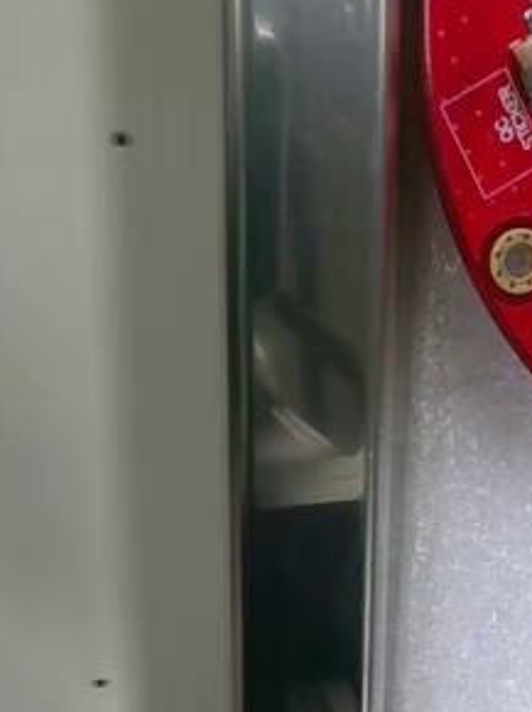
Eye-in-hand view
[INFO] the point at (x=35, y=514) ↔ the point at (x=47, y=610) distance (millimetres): 12
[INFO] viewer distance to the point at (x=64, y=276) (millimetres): 104
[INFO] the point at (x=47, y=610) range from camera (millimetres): 113
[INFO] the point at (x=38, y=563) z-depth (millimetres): 111
